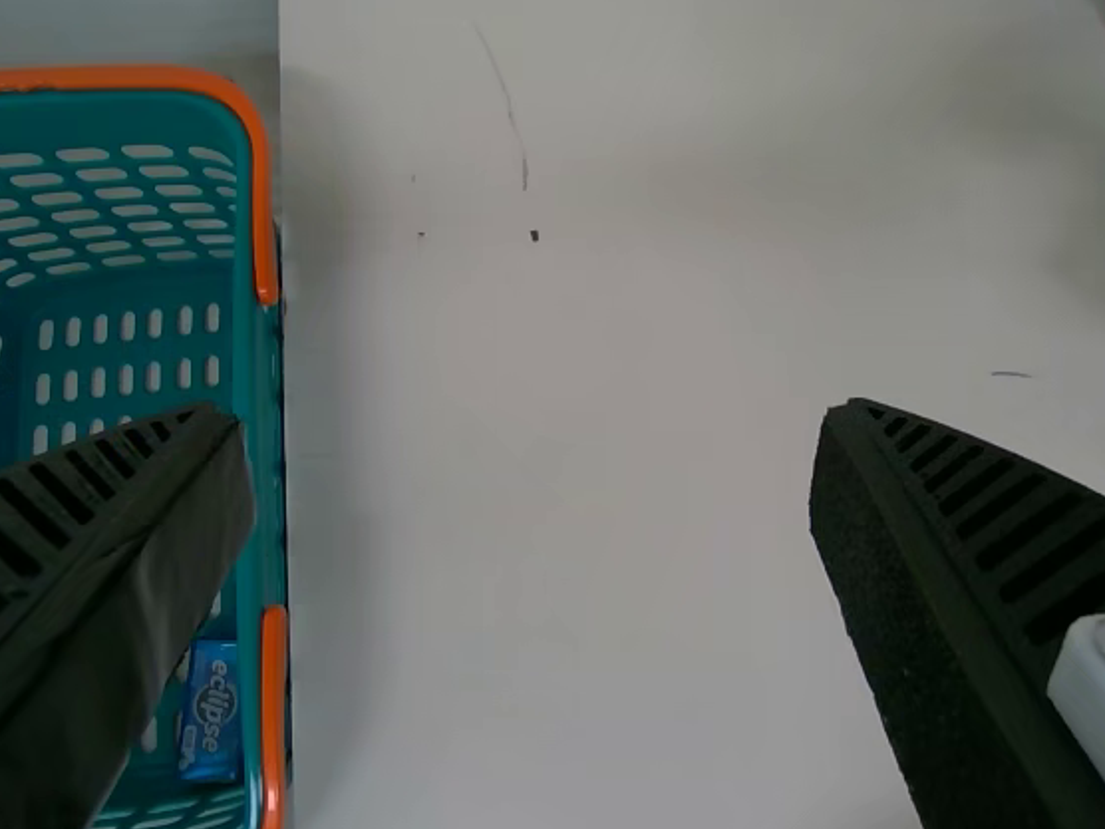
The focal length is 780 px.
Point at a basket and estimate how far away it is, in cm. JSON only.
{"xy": [261, 366], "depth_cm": 32.4}
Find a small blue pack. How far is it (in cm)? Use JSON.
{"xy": [209, 716], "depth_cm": 44.0}
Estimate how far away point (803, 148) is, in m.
0.423
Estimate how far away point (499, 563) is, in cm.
35.9
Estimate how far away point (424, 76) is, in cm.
42.3
